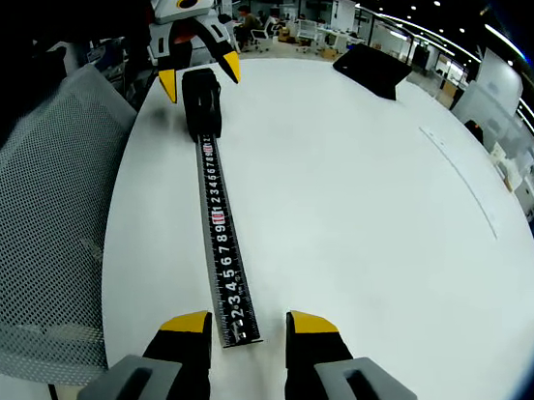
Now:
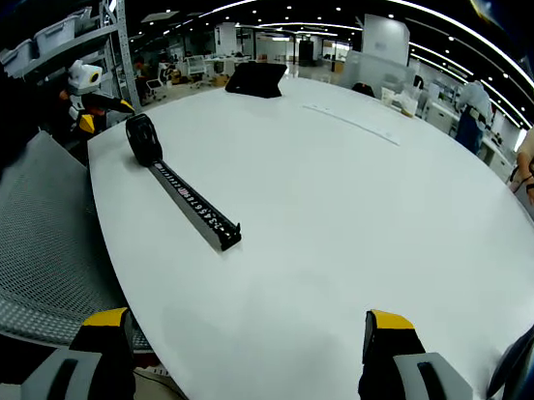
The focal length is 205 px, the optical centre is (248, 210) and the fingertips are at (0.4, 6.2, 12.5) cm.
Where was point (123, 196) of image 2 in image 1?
[151, 180]
